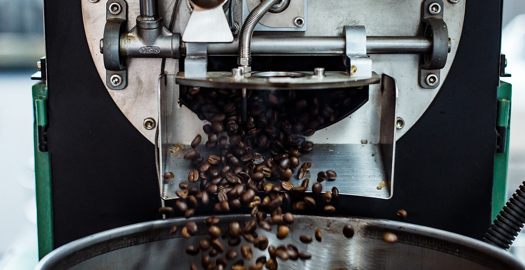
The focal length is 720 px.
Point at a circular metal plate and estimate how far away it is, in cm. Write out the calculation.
Pixel: (278, 81)
Opposite edges: (175, 81), (380, 81)
Apparent size = 380 − 175 = 205 px
Real size ≈ 17.7 cm
Depth = focal length × real size / apparent size = 720 × 17.7 / 205 = 62.2 cm
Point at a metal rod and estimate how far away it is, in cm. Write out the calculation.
Pixel: (325, 45)
Opposite edges: (207, 47), (431, 45)
Apparent size = √((431 − 207)² + (47 − 45)²) = 224 px
Real size ≈ 22.1 cm
Depth = focal length × real size / apparent size = 720 × 22.1 / 224 = 71.0 cm
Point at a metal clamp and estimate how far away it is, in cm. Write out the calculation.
Pixel: (356, 52)
Opposite edges: (353, 26), (360, 76)
Apparent size = √((360 − 353)² + (76 − 26)²) = 50 px
Real size ≈ 4.9 cm
Depth = focal length × real size / apparent size = 720 × 4.9 / 50 = 70.6 cm
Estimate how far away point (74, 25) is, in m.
0.75
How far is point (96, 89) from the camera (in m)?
0.76
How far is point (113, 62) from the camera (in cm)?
71.5
